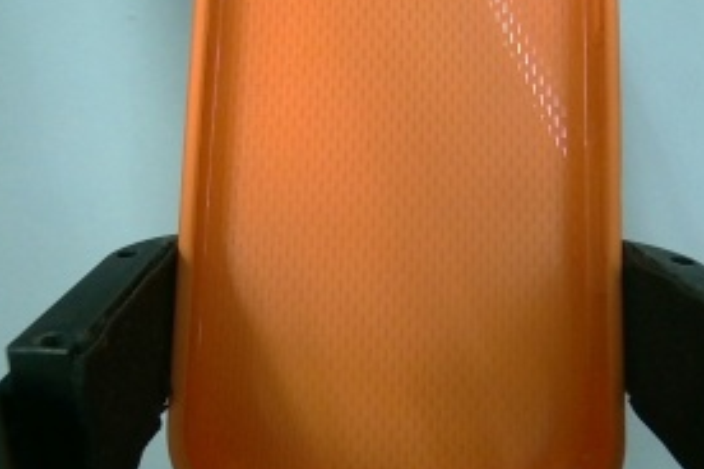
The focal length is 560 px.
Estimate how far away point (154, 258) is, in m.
0.080
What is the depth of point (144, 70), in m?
0.179
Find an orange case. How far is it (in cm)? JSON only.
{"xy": [396, 398], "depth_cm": 8.7}
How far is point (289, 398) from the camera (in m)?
0.087
